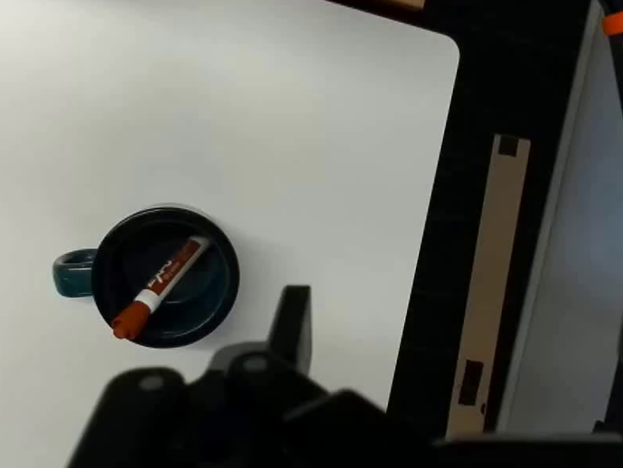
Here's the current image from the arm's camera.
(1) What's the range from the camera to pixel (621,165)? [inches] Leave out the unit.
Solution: 48.9
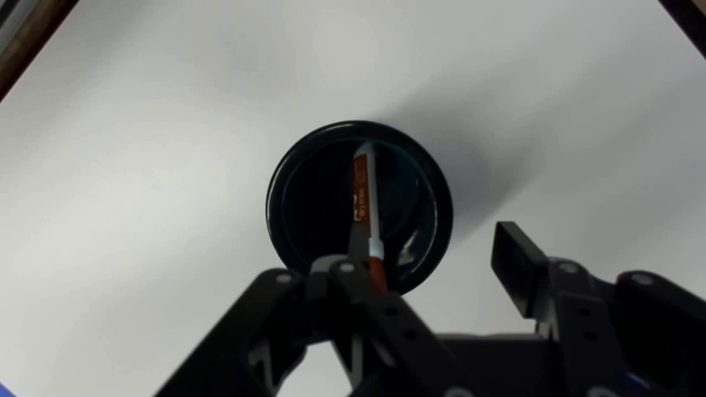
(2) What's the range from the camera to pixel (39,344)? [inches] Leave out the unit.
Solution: 14.3
